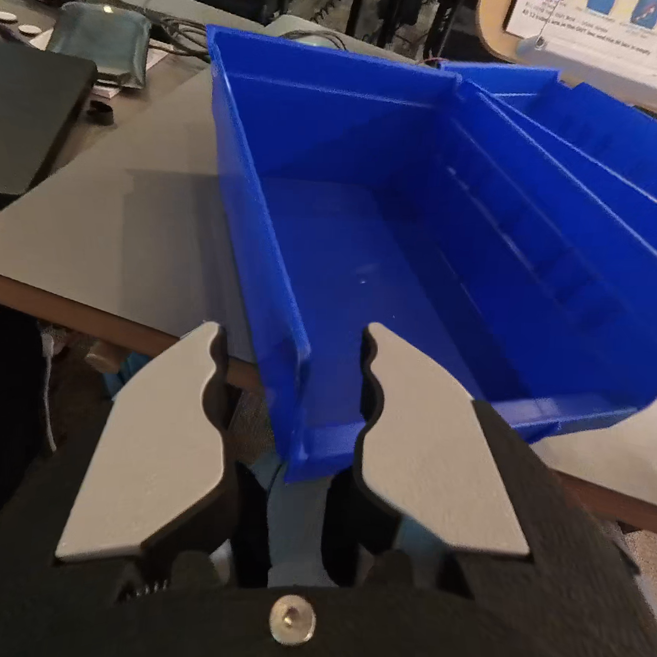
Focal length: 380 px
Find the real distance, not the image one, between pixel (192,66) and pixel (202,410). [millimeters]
629
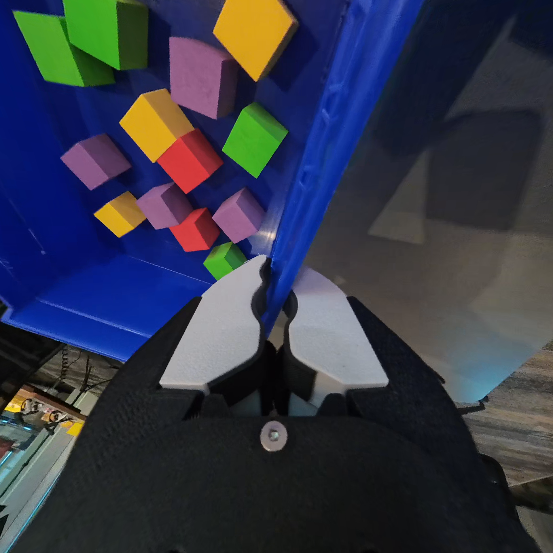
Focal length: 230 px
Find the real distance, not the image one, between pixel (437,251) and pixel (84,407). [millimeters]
6287
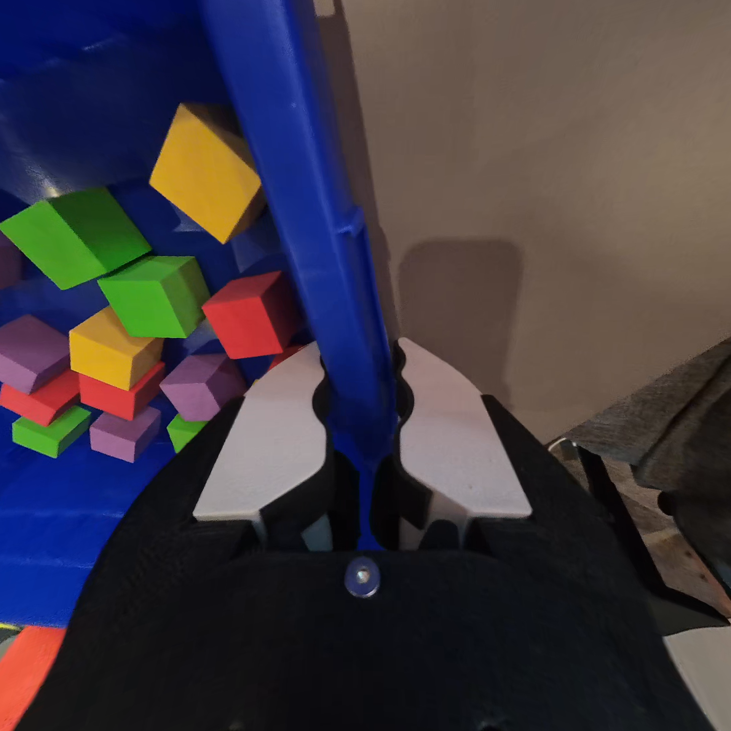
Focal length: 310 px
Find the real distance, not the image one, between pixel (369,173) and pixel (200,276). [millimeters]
83
